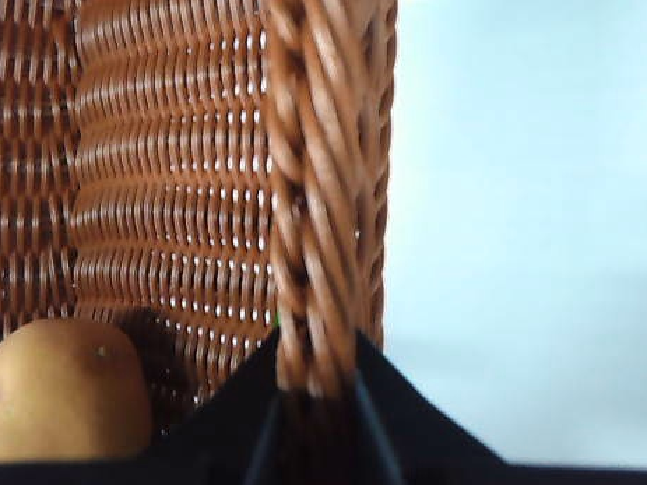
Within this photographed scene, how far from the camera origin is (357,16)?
0.339ft

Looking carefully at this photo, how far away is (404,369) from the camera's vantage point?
0.346m

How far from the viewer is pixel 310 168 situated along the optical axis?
0.104 m

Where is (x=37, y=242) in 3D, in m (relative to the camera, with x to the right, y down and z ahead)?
(-0.108, 0.000, 0.238)

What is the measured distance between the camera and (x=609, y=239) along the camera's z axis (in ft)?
1.008

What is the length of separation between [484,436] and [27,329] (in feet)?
0.706

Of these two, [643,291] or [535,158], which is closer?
[643,291]

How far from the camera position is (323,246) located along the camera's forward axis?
0.104 meters

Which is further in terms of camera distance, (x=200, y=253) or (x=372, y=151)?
(x=200, y=253)

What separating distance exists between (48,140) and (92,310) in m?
0.067

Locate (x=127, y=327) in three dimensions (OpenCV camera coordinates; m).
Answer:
(-0.069, 0.030, 0.223)

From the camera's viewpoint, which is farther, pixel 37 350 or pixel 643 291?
pixel 643 291

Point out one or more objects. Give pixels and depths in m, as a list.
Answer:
- potato [32, 396]: 0.178 m

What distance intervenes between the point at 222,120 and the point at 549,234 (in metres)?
0.201

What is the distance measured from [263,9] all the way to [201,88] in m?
0.032

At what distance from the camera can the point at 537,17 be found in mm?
375

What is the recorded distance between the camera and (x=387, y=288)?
0.370 meters

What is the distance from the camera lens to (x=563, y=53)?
0.356m
